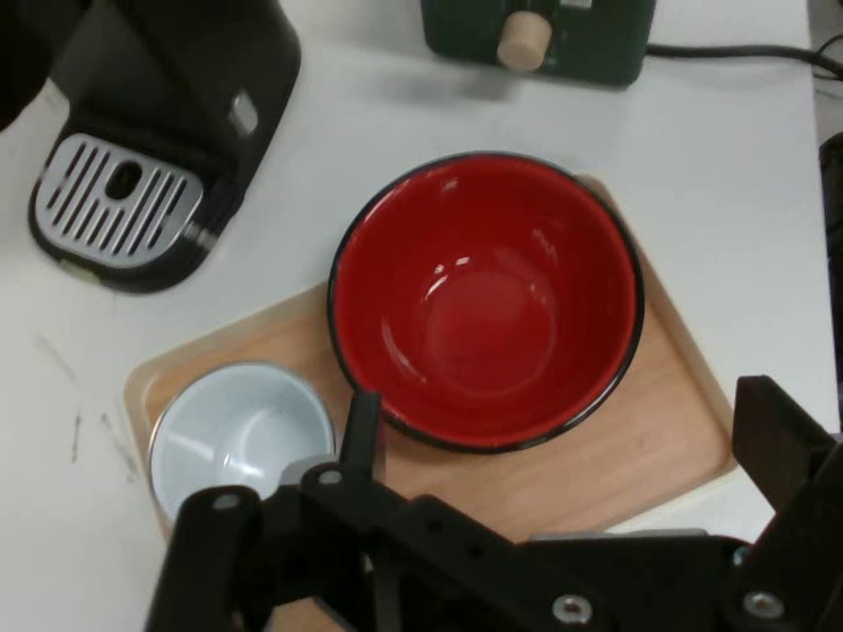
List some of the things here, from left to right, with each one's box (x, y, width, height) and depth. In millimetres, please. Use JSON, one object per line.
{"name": "black coffee machine", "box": [0, 0, 300, 292], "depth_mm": 430}
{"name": "wooden tray", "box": [124, 255, 610, 286], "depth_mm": 428}
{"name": "white cup", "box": [149, 362, 186, 161], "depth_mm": 437}
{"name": "red bowl", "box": [328, 153, 316, 300], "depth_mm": 441}
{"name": "green toaster", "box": [422, 0, 234, 87], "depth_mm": 448}

